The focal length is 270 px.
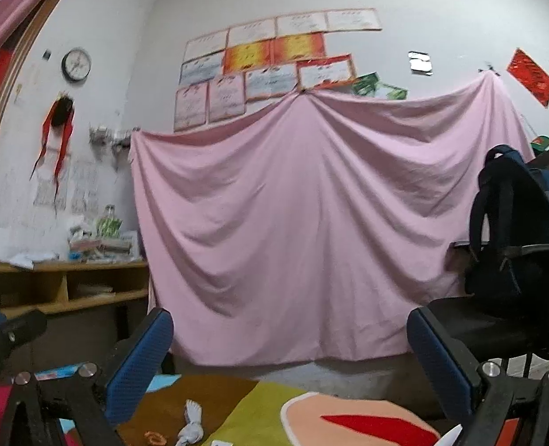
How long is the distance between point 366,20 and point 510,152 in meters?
1.126

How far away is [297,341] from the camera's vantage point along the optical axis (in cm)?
102.6

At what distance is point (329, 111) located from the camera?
1084mm

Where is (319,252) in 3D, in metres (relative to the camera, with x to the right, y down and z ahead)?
(0.173, 0.112, 1.040)

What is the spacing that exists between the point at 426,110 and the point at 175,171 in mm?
1140

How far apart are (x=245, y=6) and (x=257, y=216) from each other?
4.468 feet

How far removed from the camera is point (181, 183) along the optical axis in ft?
3.828

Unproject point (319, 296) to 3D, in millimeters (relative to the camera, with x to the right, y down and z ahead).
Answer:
(174, 284, 1024)

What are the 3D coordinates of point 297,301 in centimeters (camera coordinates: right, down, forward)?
(8.8, 30.6, 103.1)

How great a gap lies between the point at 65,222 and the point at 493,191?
5.399 ft

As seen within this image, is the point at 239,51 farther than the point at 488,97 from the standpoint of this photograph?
Yes

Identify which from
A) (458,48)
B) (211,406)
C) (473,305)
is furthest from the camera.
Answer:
(458,48)

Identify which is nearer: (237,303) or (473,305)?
(473,305)

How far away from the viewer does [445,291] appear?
863 millimetres

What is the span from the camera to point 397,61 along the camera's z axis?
1.048m

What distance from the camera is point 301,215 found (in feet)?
3.511

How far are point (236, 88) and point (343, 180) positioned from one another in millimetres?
710

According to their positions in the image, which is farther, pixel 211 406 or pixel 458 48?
pixel 458 48

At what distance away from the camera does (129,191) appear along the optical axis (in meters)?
1.321

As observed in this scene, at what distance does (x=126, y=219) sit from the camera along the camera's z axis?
4.187 ft

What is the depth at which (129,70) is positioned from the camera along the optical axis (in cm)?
143.9

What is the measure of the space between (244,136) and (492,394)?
120.9cm

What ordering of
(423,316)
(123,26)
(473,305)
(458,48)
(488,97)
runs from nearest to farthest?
1. (423,316)
2. (473,305)
3. (488,97)
4. (458,48)
5. (123,26)
